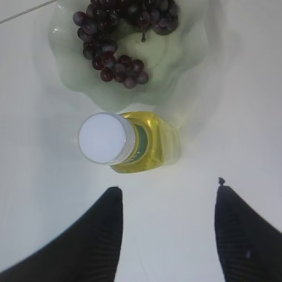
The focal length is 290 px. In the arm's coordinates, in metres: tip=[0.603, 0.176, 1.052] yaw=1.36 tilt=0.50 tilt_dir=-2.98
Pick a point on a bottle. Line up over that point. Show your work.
Bottle: pixel (106, 138)
Where the gripper would land: (205, 174)
Gap right in the image: about -0.063 m
Gap up in the image: about 0.035 m
Image right, in the arm's axes = (cos(yaw), sin(yaw)) = (cos(1.36), sin(1.36)) = (0.209, 0.978)
Image up, in the arm's axes = (-sin(yaw), cos(yaw)) = (-0.978, 0.209)
Move = gap right * image right + gap up * image up = -0.063 * (0.209, 0.978) + 0.035 * (-0.978, 0.209) = (-0.047, -0.054) m
New position = tip + move = (0.603, 0.176) + (-0.047, -0.054) = (0.556, 0.122) m
Length of the move = sqrt((-0.047)^2 + (-0.054)^2) = 0.072 m
Lined up to begin with (within 0.02 m)? 0.072 >= 0.02, so no
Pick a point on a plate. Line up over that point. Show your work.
Plate: pixel (180, 65)
Where the gripper would land: (205, 174)
Gap right in the image: about -0.032 m
Gap up in the image: about 0.150 m
Image right, in the arm's axes = (cos(yaw), sin(yaw)) = (cos(1.36), sin(1.36)) = (0.209, 0.978)
Image up, in the arm's axes = (-sin(yaw), cos(yaw)) = (-0.978, 0.209)
Move = gap right * image right + gap up * image up = -0.032 * (0.209, 0.978) + 0.150 * (-0.978, 0.209) = (-0.153, 0.000) m
New position = tip + move = (0.603, 0.176) + (-0.153, 0.000) = (0.450, 0.176) m
Length of the move = sqrt((-0.153)^2 + 0.000^2) = 0.153 m
Lined up to begin with (within 0.02 m)? 0.153 >= 0.02, so no
